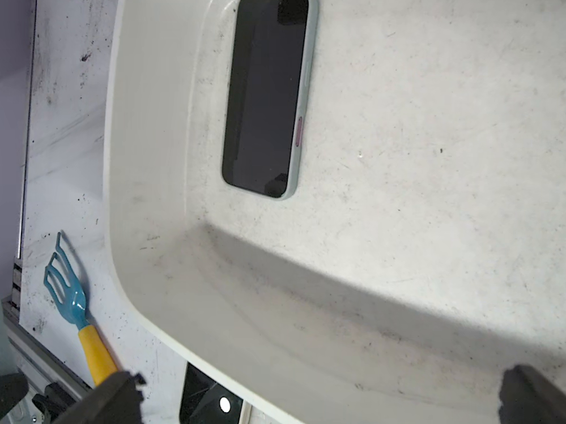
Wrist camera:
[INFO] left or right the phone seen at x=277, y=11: left
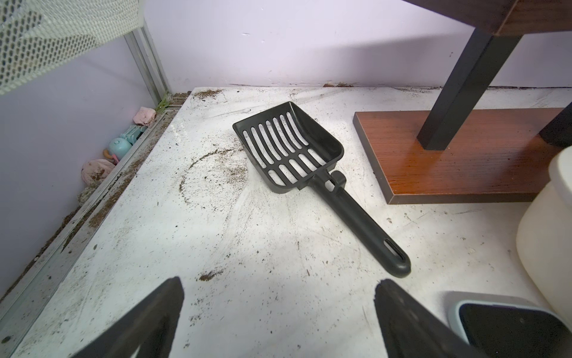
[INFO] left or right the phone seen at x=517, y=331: right
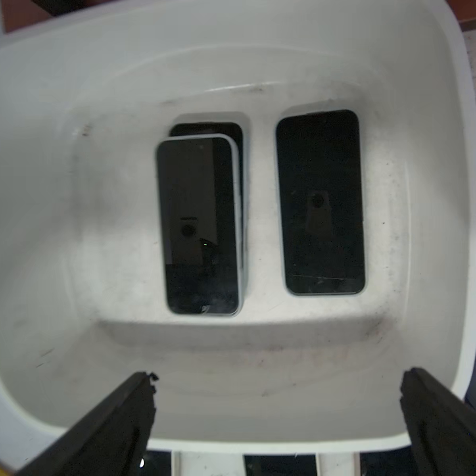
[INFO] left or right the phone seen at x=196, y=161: left
